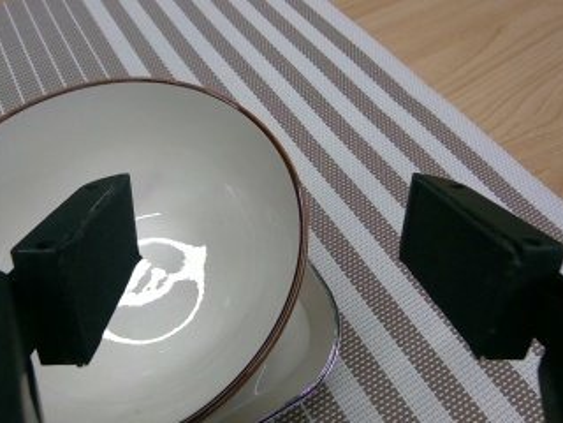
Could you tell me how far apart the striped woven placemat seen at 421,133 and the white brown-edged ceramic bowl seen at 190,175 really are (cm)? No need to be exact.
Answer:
14 cm
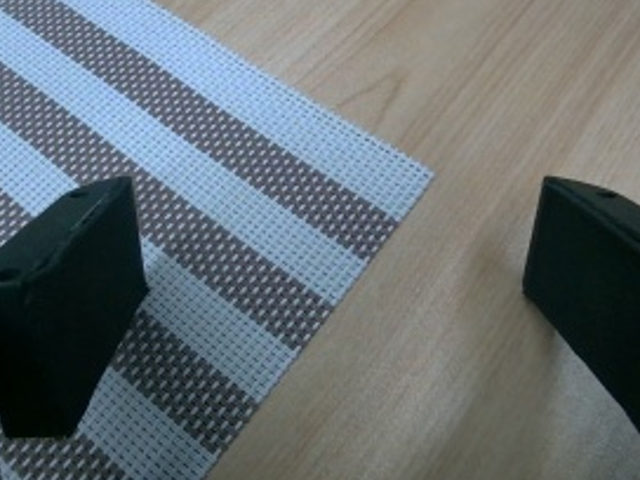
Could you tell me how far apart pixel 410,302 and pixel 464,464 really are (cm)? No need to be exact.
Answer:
3 cm
